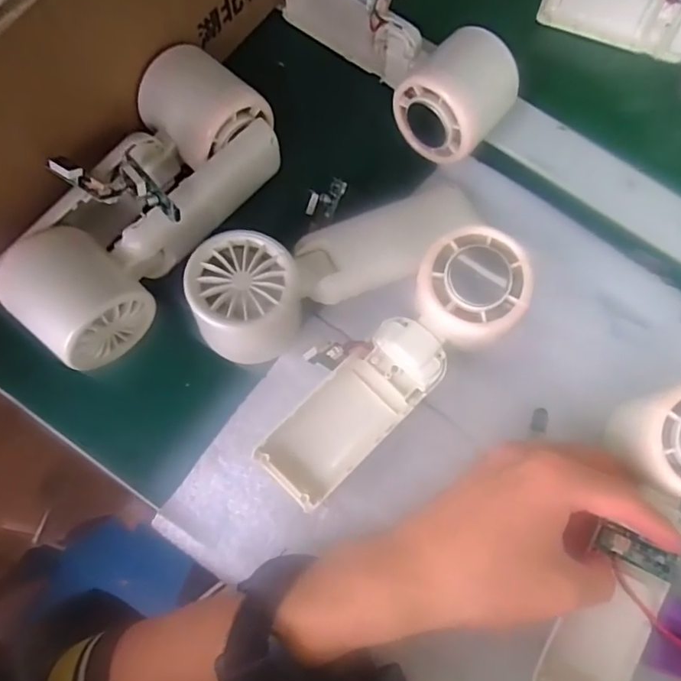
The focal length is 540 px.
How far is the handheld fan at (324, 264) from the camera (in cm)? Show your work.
Endpoints: (205, 343), (459, 189)
Actual span ≈ 16.8 cm
Span in the image = √((459 - 205)² + (343 - 189)²) = 297 px
Distance = focal length · actual span / span in the image = 540 · 16.8 / 297 = 30.5 cm
